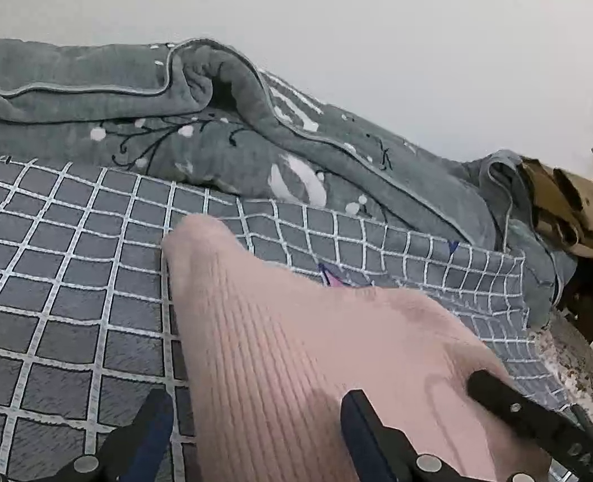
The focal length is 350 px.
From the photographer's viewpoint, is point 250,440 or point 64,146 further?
point 64,146

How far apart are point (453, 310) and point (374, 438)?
16.43 inches

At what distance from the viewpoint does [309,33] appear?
0.73 metres

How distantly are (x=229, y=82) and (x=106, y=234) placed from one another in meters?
0.27

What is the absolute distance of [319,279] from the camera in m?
0.36

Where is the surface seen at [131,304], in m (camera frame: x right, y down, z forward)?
(-0.115, 0.042, 0.218)

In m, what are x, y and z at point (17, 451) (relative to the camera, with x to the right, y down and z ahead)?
(-0.122, 0.086, 0.092)

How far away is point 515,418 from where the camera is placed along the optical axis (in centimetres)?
15.0

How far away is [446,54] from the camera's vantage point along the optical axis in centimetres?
81.8

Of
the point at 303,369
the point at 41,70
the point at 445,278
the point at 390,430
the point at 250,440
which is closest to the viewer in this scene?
the point at 390,430

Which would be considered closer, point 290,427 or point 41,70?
point 290,427

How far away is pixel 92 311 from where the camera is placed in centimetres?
19.6

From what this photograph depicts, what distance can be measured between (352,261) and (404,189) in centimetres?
17.5

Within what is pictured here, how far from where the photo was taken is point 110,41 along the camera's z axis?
635 millimetres

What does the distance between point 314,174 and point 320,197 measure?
1.31 inches

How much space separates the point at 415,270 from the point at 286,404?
16.64 inches

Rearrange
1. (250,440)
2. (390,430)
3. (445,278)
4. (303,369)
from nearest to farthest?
(390,430)
(250,440)
(303,369)
(445,278)

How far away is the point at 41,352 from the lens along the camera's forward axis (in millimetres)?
147

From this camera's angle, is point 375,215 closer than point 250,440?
No

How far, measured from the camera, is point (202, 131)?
410 mm

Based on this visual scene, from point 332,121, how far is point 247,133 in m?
0.20

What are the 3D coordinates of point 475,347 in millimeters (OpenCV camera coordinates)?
(131, 69, 216)

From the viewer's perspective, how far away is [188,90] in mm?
407
